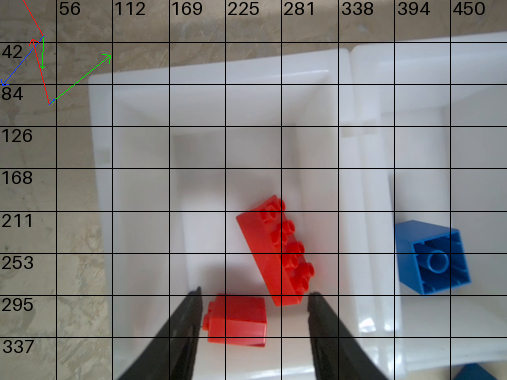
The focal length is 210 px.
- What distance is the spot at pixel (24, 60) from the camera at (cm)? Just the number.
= 17.4
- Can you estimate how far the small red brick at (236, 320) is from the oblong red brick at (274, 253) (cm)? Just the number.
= 4.9
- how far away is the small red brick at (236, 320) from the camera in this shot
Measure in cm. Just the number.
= 13.9
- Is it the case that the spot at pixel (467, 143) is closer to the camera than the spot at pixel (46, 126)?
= yes
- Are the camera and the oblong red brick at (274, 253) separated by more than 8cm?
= yes
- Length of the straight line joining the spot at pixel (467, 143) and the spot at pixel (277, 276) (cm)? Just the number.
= 16.3
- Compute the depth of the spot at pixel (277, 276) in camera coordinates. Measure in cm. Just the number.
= 13.3
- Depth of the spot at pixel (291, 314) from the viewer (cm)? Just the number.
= 17.1
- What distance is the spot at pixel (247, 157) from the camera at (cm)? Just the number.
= 16.9
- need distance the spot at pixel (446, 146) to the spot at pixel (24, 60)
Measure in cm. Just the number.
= 34.7
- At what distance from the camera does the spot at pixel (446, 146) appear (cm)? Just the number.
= 16.5
